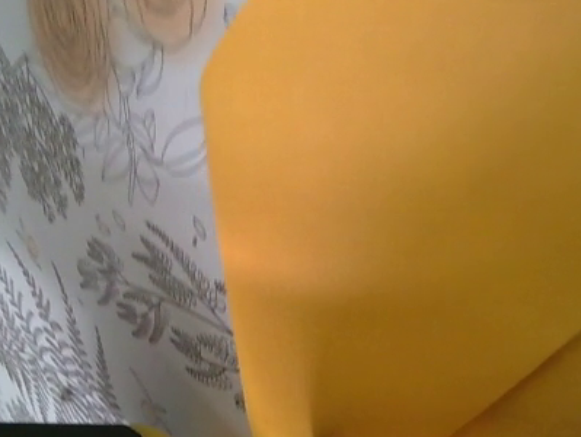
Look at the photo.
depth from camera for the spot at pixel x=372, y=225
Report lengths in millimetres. 69 mm
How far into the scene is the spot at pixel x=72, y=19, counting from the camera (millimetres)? 128 mm
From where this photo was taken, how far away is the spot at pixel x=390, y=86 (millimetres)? 63 mm
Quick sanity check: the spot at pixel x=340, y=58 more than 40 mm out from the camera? yes
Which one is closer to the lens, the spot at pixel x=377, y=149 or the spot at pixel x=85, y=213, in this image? the spot at pixel x=377, y=149
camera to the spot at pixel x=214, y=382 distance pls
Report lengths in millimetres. 125 mm
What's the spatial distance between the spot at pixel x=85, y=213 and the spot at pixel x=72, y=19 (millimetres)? 49 mm
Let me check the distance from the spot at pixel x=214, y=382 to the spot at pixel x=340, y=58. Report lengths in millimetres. 83 mm
